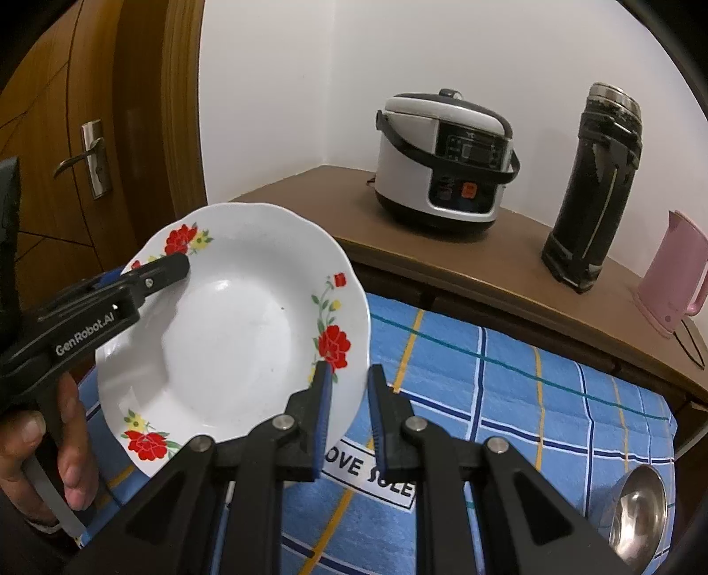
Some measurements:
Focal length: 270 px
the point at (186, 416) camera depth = 13 centimeters
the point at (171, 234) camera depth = 16 centimeters
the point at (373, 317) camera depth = 30 centimeters
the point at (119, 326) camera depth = 9 centimeters
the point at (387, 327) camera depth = 29 centimeters
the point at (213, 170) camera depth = 37 centimeters
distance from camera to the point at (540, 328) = 29 centimeters
